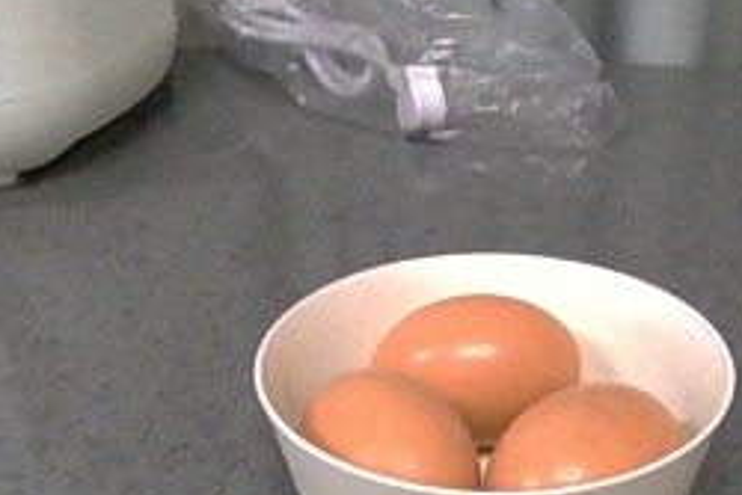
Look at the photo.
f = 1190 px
Tell me how far into the scene the egg at (x=580, y=434) sits, measured from the camera.
(1) 271 mm
(2) 445 mm
-> (1) 271 mm
What is the length of the egg at (x=580, y=434) at its widest or tallest, whichever is longer?
(1) 246 mm
(2) 139 mm
(3) 44 mm
(4) 78 mm
-> (3) 44 mm
